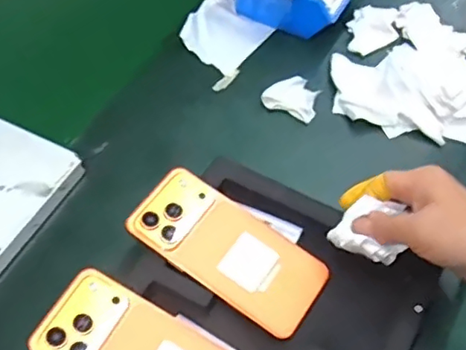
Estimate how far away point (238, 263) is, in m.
0.470
